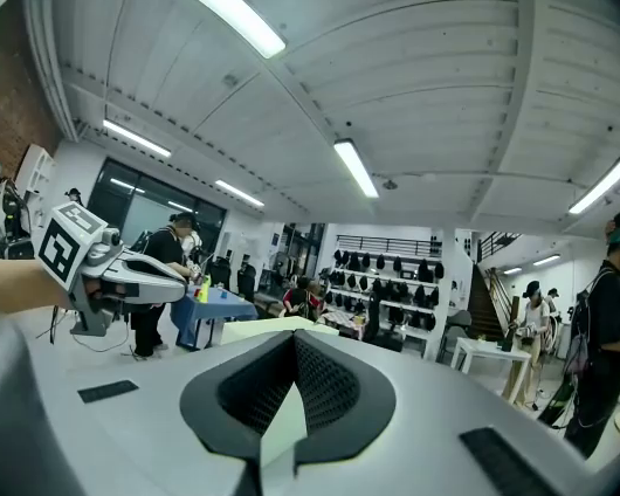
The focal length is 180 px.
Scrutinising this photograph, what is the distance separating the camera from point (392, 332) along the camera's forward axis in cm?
258.0

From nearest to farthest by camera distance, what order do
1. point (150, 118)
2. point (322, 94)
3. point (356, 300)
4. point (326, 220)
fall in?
point (322, 94) → point (150, 118) → point (356, 300) → point (326, 220)

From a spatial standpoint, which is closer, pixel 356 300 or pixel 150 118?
pixel 150 118

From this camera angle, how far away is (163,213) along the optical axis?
3.737m

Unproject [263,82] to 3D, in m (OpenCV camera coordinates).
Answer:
(-0.427, -1.617, 1.306)

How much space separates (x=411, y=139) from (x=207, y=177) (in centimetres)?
416.2

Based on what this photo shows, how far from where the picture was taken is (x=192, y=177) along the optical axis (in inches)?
150.67

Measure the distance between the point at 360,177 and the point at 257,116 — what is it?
146.6 centimetres

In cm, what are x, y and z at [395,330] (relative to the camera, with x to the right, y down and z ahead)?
(141.2, 134.6, 263.1)

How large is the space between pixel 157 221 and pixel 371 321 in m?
5.300

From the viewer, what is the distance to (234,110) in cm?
169.9

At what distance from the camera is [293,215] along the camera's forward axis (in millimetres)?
5015

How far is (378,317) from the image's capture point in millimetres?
2643

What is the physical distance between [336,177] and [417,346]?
3437mm

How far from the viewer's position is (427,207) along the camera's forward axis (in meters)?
3.086

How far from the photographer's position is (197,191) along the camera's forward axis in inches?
162.56

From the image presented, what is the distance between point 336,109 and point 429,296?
2889mm

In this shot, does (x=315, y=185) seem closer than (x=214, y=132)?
No

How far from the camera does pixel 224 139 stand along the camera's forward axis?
227.6 centimetres

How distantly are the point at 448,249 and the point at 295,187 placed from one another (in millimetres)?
3237

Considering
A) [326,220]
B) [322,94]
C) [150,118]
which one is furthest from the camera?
[326,220]

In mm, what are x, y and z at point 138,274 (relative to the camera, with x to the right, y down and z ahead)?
(-201, 33, 156)

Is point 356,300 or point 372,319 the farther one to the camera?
point 356,300
